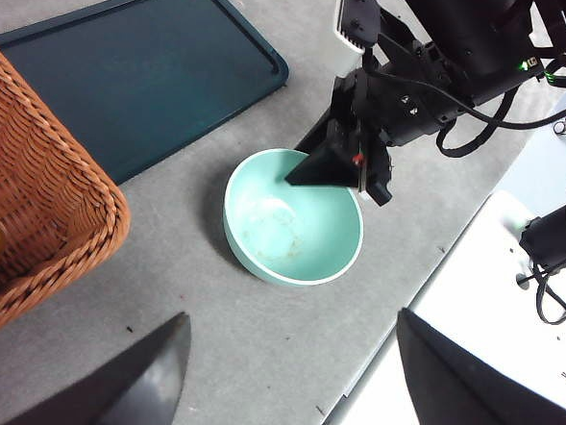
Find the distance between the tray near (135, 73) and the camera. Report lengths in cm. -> around 41.5 centimetres
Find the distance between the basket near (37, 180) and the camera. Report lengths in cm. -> around 31.5 centimetres
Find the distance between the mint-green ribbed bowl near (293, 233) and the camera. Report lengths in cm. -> around 40.6 centimetres
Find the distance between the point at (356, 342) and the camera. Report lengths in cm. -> around 38.1 centimetres
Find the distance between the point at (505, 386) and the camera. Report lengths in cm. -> around 8.0 centimetres
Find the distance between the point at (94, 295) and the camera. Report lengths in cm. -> around 32.1 centimetres
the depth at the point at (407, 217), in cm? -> around 46.9 centimetres
